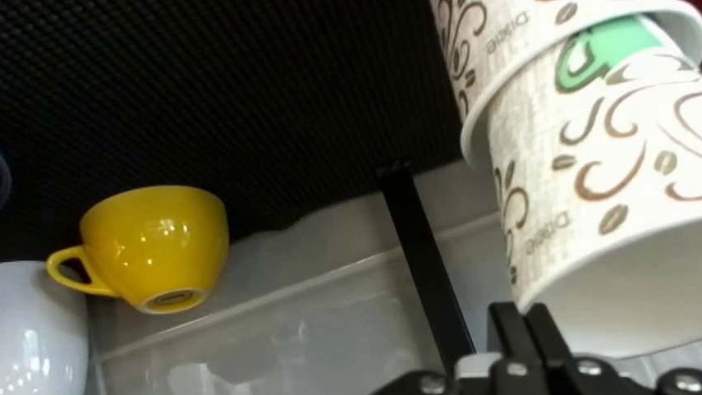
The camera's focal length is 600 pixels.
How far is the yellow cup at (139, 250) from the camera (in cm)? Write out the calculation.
Real size ≈ 7.7 cm
Endpoints: (123, 298), (161, 186)
Apparent size = √((161 − 123)² + (298 − 186)²) = 118 px
Distance from the camera = focal length × real size / apparent size = 600 × 7.7 / 118 = 39.2 cm
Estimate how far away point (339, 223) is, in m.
0.48
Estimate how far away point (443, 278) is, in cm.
45.0
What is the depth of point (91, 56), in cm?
26.8
